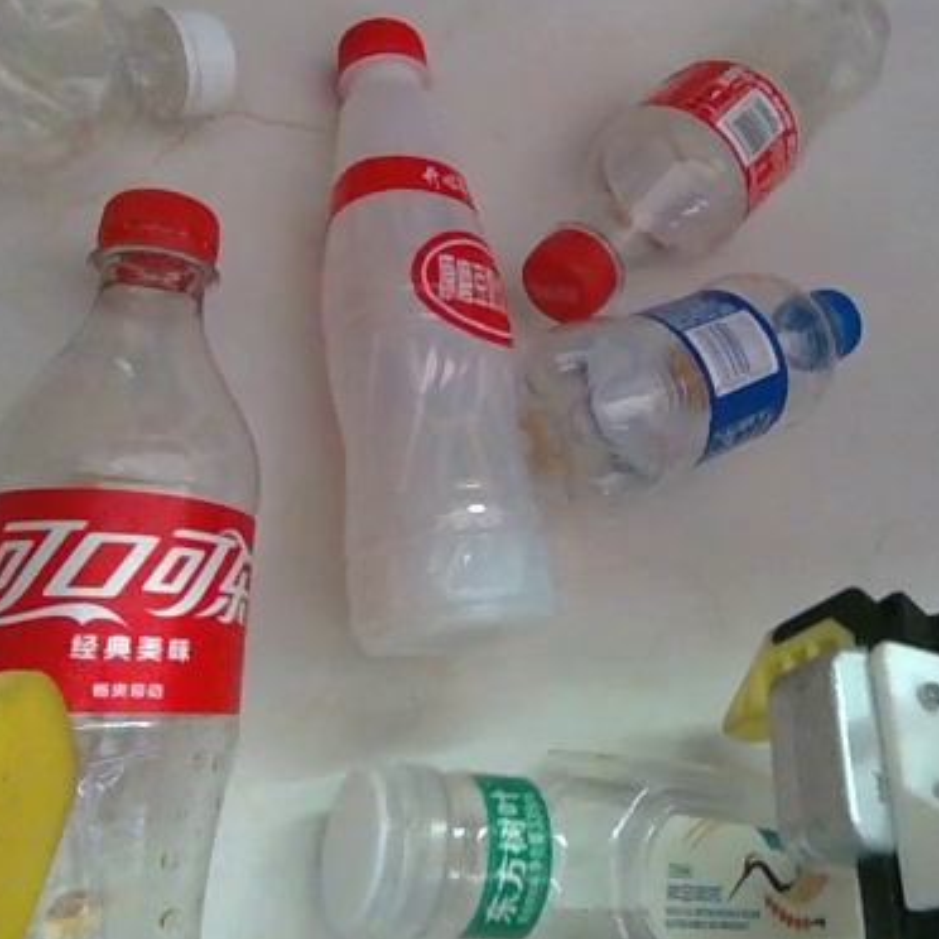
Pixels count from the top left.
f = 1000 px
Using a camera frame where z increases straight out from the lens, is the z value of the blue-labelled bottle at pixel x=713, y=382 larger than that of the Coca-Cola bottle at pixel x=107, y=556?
Yes
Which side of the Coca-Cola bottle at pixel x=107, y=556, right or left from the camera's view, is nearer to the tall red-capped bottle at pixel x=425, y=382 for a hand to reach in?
Right
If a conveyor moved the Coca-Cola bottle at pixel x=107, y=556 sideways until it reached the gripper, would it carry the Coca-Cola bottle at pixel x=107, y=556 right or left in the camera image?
Right
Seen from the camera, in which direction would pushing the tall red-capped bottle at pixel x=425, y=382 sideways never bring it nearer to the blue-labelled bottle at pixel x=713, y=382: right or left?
Left
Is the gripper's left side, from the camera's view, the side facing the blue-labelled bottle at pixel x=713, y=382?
No
